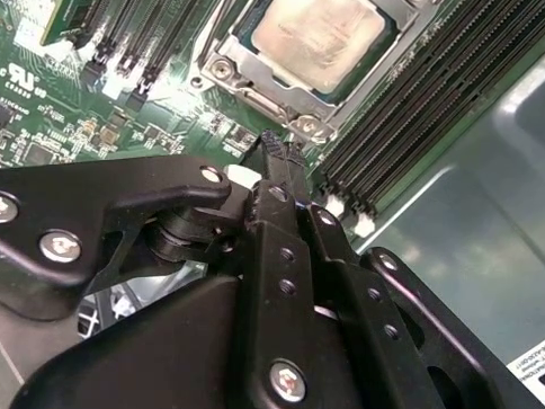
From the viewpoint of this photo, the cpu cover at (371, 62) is 19.0 cm away.
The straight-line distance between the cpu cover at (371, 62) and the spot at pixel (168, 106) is 9.0 cm.
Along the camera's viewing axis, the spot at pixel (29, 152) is 20.5 cm out.
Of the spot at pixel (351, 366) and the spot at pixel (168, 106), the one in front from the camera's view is the spot at pixel (351, 366).
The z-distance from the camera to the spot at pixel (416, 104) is 20.6 cm.
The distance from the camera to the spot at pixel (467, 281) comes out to 18.3 cm.
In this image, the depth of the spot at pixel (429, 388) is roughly 7.8 cm.
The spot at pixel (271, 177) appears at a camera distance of 14.3 cm.
